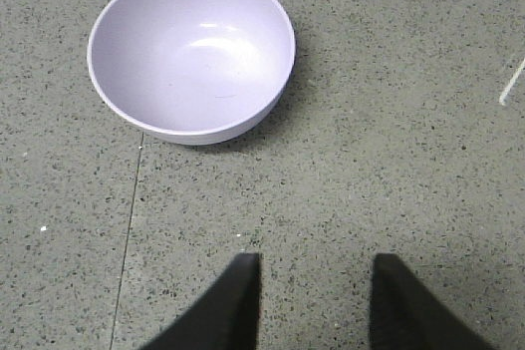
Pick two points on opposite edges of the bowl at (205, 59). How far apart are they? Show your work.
Real size ≈ 13.5 cm
Opposite edges: (105, 9), (279, 96)
Size in pixels = √((279 - 105)² + (96 - 9)²) = 195 px
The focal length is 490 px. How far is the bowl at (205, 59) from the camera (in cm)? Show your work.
Depth = focal length · real size / size in pixels = 490 · 13.5 / 195 = 33.9 cm
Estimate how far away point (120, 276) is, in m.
0.319
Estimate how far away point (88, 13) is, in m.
0.402
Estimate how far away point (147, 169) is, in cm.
34.9
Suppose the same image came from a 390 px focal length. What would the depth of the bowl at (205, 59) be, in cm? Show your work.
Depth = focal length · real size / size in pixels = 390 · 13.5 / 195 = 27.0 cm
